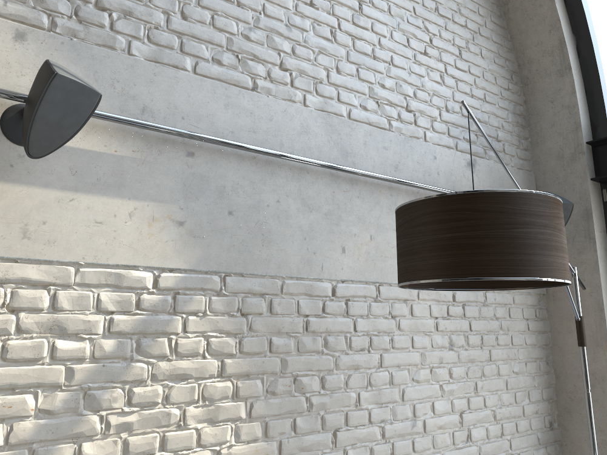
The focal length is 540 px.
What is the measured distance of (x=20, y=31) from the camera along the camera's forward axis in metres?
1.75

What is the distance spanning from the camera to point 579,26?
3.40 metres

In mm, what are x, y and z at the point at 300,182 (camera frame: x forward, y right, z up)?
(2361, -13, 198)

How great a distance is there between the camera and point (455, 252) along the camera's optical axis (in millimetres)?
1630

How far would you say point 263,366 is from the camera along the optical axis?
2126mm

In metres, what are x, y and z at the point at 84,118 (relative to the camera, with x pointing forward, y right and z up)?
(1.60, -0.66, 0.33)

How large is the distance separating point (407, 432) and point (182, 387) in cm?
115

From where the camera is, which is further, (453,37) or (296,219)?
(453,37)

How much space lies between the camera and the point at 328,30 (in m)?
2.60

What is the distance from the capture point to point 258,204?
2215 mm

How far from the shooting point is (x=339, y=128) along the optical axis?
2.55 meters

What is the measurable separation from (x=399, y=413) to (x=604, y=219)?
1839 millimetres

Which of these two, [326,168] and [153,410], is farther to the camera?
[326,168]

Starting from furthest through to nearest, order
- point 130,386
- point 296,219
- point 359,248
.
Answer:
1. point 359,248
2. point 296,219
3. point 130,386

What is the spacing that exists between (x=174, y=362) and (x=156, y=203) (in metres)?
0.57

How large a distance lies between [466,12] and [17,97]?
108 inches

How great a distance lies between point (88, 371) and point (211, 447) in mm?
530

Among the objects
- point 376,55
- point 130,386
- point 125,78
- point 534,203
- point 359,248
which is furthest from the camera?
point 376,55

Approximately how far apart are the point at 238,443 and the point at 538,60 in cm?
302

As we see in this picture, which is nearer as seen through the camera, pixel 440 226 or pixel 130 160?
pixel 440 226

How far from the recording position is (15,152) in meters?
1.69

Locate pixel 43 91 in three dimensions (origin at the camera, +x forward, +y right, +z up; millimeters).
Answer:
(1466, -723, 379)

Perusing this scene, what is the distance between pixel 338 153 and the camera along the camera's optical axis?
252 centimetres
